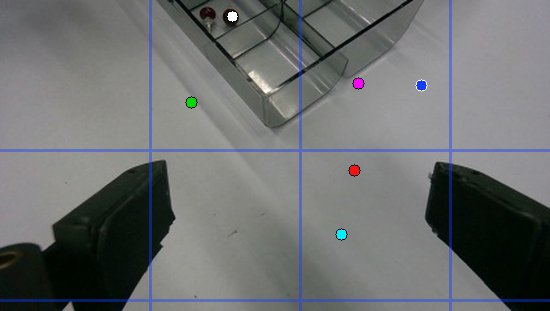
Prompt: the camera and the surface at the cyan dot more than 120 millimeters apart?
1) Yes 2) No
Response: 1

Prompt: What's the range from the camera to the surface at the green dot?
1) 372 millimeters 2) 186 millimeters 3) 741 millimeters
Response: 2

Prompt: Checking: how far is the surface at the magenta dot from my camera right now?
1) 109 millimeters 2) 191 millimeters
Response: 2

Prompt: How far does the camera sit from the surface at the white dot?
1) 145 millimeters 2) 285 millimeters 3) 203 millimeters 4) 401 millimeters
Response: 3

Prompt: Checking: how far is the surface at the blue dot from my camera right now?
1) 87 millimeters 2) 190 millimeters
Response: 2

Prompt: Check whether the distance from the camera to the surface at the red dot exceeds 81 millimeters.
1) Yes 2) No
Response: 1

